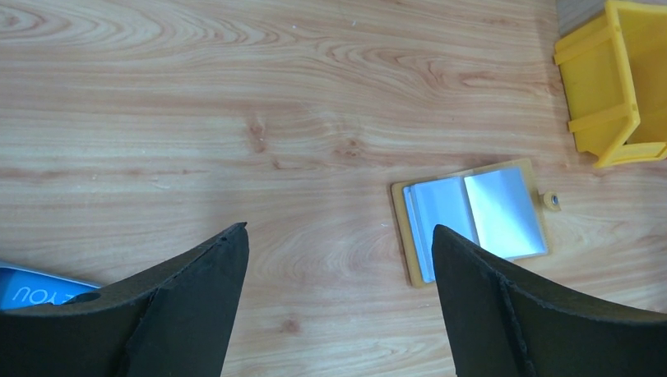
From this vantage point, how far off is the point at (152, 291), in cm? about 7.8 centimetres
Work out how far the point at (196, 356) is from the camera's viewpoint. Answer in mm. about 96 millimetres
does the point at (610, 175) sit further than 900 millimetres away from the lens no
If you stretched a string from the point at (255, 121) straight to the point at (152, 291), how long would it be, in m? about 0.260 metres
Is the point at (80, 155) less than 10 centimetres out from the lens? no
